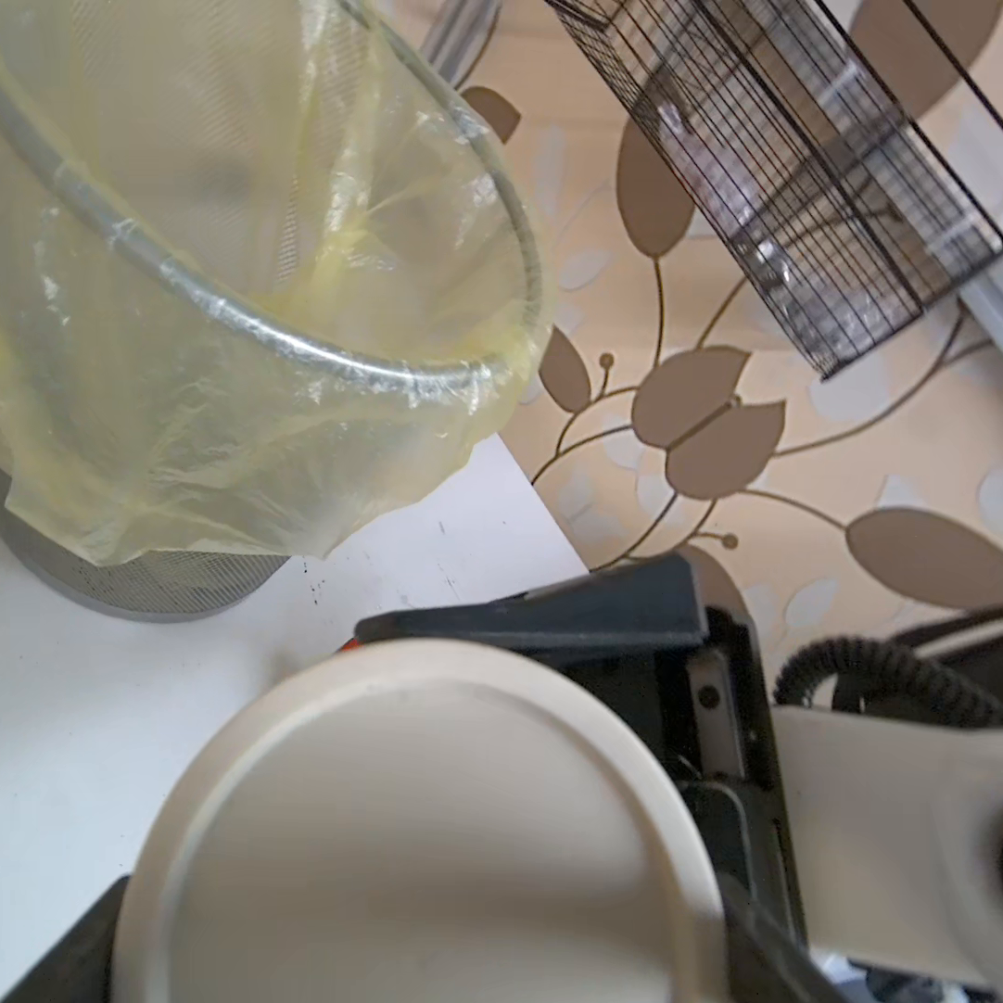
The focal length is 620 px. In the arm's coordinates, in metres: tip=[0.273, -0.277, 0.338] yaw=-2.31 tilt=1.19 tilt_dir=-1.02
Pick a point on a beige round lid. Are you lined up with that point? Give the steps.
Beige round lid: pixel (422, 920)
Going straight down, the gripper lands at: (425, 908)
Gap right in the picture ≈ -0.009 m
Gap up in the picture ≈ -0.004 m
Picture right, in the arm's axes = (cos(yaw), sin(yaw)) = (cos(-2.31), sin(-2.31)) = (-0.674, -0.739)
Picture up, in the arm's axes = (-sin(yaw), cos(yaw)) = (0.739, -0.674)
Move = gap right × picture right + gap up × picture up = -0.009 × (-0.674, -0.739) + (-0.004) × (0.739, -0.674) = (0.003, 0.009) m
Goal = tip + move = (0.273, -0.277) + (0.003, 0.009) = (0.276, -0.268) m
Length of the move = √(0.003² + 0.009²) = 0.009 m
Lined up (within 0.02 m)? 0.009 < 0.02, so yes
